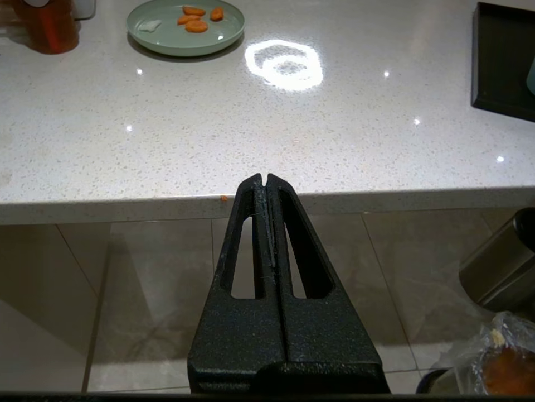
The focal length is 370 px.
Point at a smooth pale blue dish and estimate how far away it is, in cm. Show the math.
Pixel: (169, 41)
Edges: (127, 28), (243, 28)
Size in pixels = 243 - 127 = 116 px
Physical size ~ 18.9 cm
Depth = focal length * physical size / size in pixels = 370 * 18.9 / 116 = 60.3 cm
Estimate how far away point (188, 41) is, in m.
0.59
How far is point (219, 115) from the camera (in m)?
0.48
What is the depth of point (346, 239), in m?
1.40
